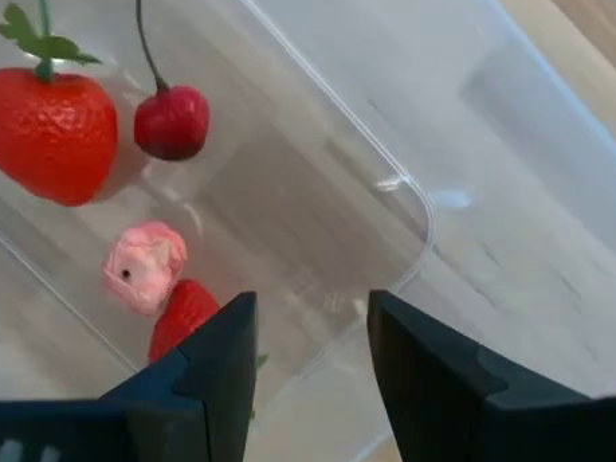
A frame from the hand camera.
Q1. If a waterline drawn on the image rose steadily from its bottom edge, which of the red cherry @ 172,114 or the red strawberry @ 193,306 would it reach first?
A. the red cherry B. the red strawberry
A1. B.

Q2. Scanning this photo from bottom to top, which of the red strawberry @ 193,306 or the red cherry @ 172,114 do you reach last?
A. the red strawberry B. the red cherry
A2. B.

